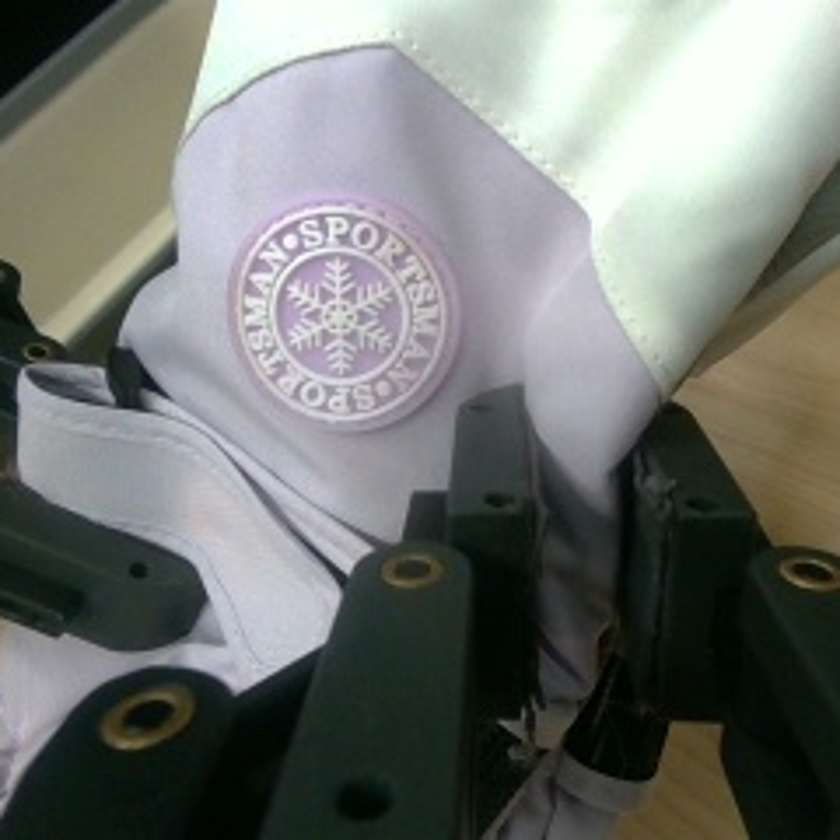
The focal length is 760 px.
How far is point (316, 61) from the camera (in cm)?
8.2
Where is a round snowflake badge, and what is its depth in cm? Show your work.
Pixel: (341, 316)
Edge pixels: (344, 201), (344, 428)
Size in pixels = 428 - 201 = 227 px
Physical size ≈ 2.6 cm
Distance = focal length · physical size / size in pixels = 760 · 2.6 / 227 = 8.7 cm
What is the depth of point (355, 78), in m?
0.081
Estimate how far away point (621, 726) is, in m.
0.097
